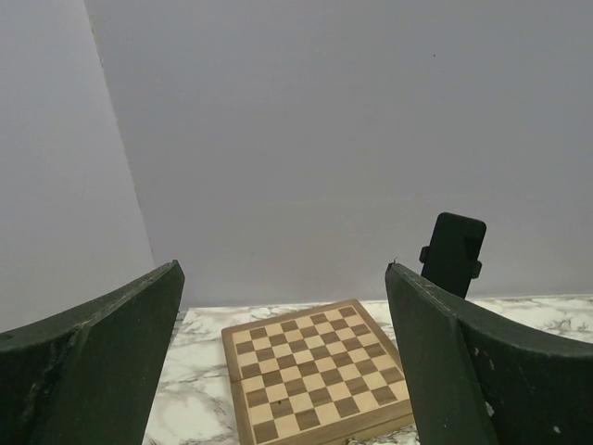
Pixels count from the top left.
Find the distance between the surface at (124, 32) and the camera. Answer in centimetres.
That's 61.4 centimetres.

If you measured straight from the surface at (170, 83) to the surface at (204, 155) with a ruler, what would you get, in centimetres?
My estimate is 13.8 centimetres.

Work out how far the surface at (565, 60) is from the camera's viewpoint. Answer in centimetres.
The camera is 61.4 centimetres from the surface at (565, 60).

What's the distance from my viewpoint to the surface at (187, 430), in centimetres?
53.8 centimetres.

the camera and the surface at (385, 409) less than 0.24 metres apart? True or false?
False.

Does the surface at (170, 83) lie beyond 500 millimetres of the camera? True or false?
True.

